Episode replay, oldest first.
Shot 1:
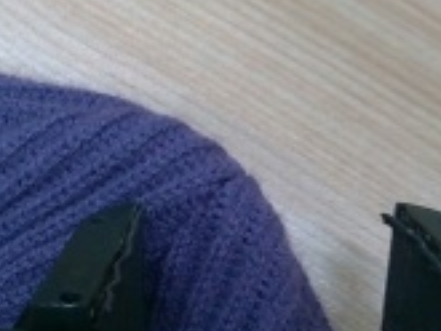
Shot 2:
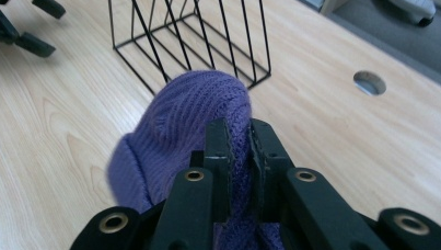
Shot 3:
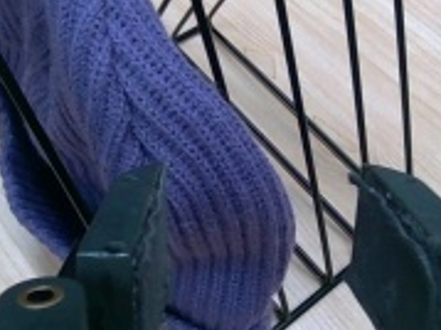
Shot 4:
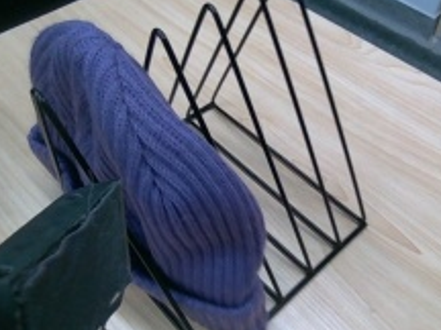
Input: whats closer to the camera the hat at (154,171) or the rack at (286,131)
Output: The hat is closer to the camera.
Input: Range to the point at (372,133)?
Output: The depth is 40.4 cm.
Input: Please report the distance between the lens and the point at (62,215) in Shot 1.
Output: Roughly 10.3 cm.
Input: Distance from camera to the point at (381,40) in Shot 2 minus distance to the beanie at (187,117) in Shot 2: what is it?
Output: Just about 121.2 cm.
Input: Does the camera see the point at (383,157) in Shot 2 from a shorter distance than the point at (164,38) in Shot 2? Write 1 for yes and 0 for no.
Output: 1
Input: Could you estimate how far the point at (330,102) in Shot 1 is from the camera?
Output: Maybe 13.5 cm.
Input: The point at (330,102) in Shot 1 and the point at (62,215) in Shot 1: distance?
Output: That's roughly 6.6 cm.
